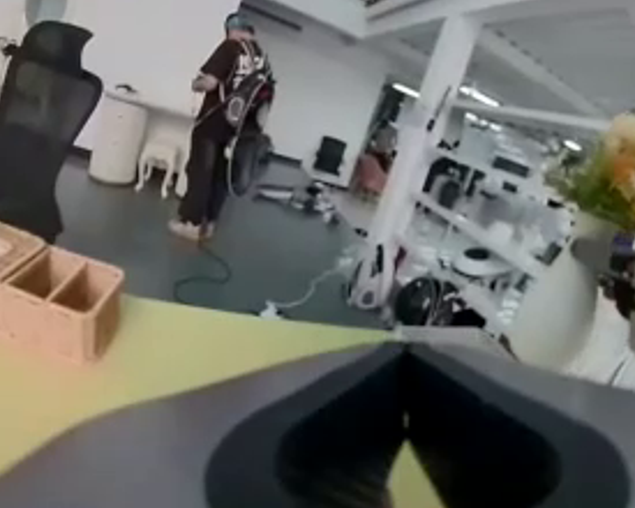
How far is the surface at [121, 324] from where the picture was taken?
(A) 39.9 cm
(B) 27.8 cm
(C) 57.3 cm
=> C
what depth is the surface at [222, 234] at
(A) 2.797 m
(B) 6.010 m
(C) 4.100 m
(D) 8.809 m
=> A
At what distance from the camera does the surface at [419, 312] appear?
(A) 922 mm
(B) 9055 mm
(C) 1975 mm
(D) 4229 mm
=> C
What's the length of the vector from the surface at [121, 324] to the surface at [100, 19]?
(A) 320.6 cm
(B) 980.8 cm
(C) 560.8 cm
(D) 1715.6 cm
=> A
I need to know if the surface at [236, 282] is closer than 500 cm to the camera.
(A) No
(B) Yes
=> B
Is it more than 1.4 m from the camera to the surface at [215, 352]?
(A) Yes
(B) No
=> B
